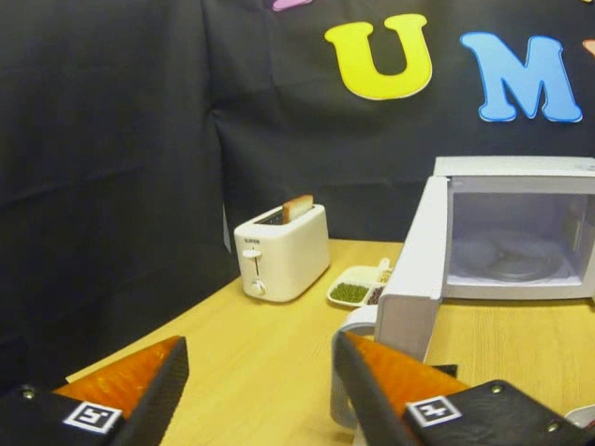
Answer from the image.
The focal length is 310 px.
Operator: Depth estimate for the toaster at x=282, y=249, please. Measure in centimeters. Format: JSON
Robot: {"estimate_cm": 52.1}
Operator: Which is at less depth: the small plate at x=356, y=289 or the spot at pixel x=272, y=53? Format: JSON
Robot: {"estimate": "small plate at x=356, y=289"}
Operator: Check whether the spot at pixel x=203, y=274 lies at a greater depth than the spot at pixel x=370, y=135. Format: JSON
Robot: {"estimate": true}
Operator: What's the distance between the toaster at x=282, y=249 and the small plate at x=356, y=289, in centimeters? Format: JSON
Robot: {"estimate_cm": 17.8}
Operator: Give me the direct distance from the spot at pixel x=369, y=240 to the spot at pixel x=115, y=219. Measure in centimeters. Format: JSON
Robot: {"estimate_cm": 71.7}
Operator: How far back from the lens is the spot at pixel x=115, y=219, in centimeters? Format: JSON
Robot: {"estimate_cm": 69.4}
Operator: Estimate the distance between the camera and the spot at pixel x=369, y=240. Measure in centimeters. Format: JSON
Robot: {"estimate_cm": 90.0}
